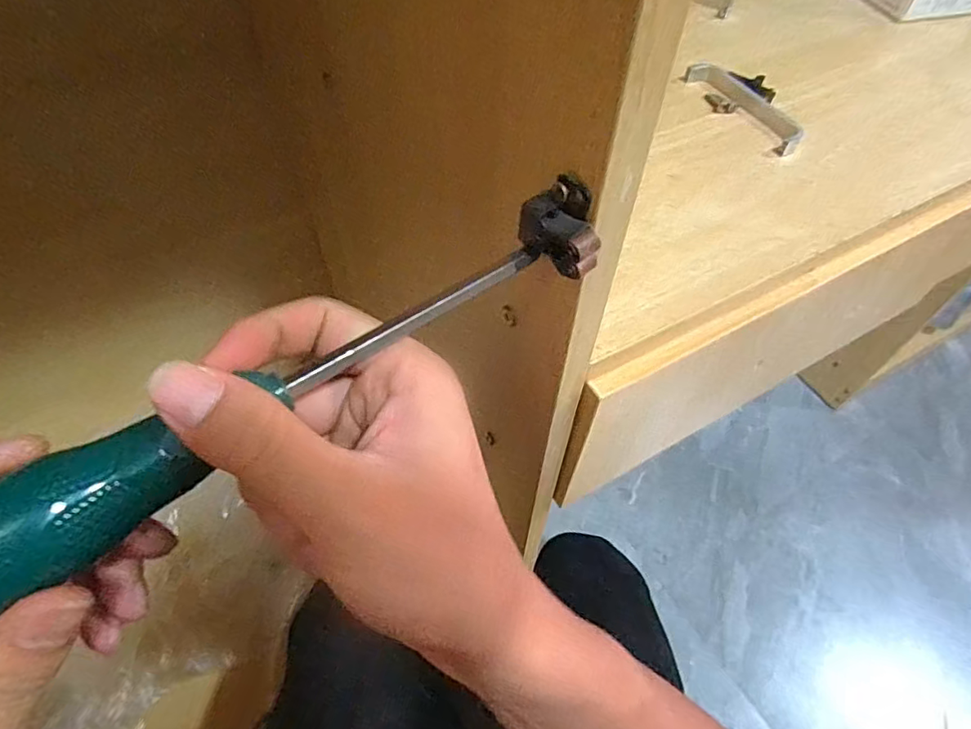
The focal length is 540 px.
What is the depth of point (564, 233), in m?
0.164
